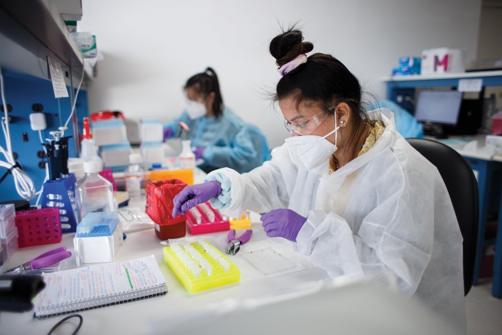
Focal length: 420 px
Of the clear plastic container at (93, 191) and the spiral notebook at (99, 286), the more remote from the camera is the clear plastic container.
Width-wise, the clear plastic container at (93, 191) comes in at 97 mm.
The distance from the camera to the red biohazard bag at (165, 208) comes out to 980 mm.
